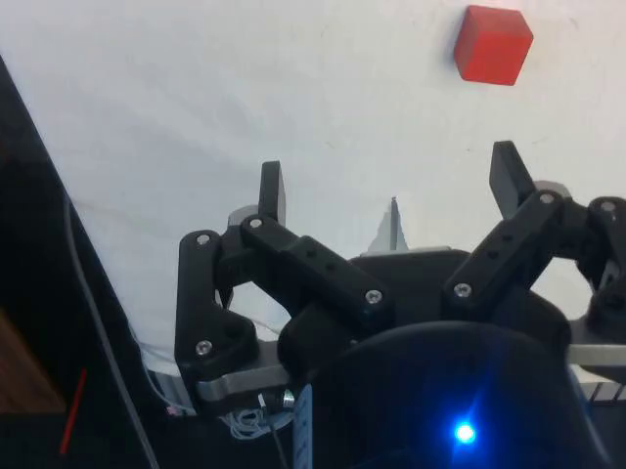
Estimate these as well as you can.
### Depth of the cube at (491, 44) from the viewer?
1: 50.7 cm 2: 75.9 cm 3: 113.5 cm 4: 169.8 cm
1

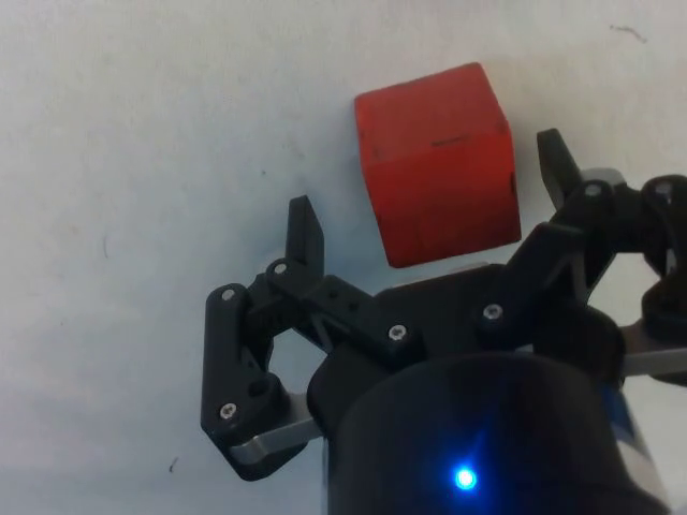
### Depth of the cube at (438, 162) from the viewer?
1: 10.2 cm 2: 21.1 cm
2

